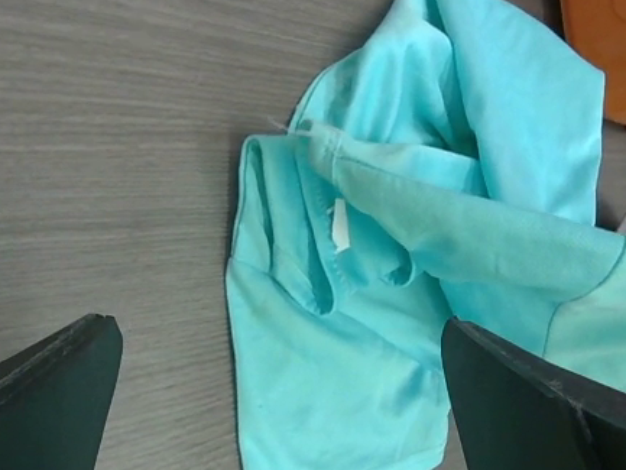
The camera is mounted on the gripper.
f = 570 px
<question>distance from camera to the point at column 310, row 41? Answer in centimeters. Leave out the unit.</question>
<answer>33.0</answer>
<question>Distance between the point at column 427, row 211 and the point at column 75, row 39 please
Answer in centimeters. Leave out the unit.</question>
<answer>16.7</answer>
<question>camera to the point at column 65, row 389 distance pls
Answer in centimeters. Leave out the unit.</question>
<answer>11.0</answer>
